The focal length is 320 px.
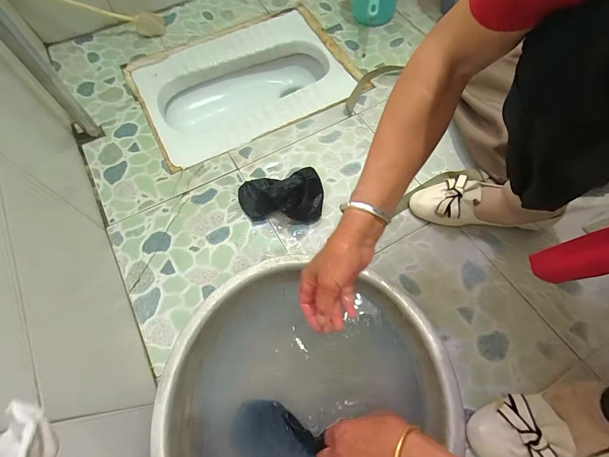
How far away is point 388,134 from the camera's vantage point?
33.2 centimetres

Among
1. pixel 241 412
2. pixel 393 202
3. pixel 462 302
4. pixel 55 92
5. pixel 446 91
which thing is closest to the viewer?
pixel 446 91

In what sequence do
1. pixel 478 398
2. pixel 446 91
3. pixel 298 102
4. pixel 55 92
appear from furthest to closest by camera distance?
pixel 298 102, pixel 55 92, pixel 478 398, pixel 446 91

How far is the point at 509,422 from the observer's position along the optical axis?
16.83 inches

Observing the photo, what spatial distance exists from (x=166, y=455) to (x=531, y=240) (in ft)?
2.141

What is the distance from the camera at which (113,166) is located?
666 millimetres

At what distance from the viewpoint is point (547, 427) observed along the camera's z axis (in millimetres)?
408

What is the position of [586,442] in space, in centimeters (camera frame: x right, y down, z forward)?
(34.7, 26.3, 40.0)

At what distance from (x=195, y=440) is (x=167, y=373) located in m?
0.087

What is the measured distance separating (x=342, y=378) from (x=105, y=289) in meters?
0.406

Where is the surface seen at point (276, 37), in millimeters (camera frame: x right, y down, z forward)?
(-77, -522, 860)

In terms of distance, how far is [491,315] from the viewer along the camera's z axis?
52.2 centimetres

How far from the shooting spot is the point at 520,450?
0.412 metres

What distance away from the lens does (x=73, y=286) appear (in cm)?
45.3

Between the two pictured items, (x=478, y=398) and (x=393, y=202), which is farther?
(x=478, y=398)

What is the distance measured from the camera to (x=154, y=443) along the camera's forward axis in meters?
0.346

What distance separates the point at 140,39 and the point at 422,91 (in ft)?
2.813

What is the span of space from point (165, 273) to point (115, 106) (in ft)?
1.530

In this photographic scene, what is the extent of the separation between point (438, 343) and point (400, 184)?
0.696 ft

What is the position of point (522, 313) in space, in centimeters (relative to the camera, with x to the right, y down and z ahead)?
(35.5, 13.8, 52.4)

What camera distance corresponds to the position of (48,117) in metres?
0.626

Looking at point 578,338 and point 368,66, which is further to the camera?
point 368,66

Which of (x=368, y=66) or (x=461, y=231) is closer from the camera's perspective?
(x=461, y=231)
